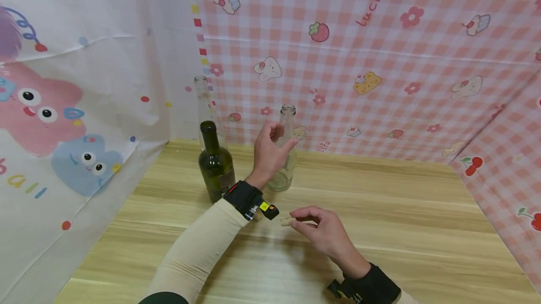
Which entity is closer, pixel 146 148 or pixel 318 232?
pixel 318 232

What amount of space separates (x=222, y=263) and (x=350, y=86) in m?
0.578

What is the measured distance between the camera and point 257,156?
0.452 m

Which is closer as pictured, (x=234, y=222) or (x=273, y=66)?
(x=234, y=222)

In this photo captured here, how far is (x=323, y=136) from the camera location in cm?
69.9

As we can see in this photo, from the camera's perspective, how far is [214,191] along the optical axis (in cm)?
51.4

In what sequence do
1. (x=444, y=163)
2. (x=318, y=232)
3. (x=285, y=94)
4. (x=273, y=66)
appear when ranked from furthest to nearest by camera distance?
(x=444, y=163), (x=285, y=94), (x=273, y=66), (x=318, y=232)

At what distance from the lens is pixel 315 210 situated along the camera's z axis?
1.410ft

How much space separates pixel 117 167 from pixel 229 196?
0.339 meters

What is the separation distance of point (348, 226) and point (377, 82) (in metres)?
0.426

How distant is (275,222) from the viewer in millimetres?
552

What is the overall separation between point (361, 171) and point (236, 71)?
1.690 ft

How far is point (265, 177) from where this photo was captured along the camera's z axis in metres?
0.432

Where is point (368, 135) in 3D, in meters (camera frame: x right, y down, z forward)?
(0.308, -0.059, 0.680)

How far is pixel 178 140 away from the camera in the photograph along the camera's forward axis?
2.536 feet

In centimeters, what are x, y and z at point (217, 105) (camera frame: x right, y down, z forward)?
(-16.7, -15.6, 64.4)

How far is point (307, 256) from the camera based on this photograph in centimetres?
50.2

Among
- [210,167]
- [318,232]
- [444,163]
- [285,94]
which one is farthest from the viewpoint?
[444,163]

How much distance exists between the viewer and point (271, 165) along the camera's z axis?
436 mm

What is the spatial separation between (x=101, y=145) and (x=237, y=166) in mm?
369

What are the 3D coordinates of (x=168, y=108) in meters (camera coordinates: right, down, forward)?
(-0.328, -0.151, 0.664)

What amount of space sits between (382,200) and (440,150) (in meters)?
0.299

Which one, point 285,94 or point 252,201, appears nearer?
point 252,201
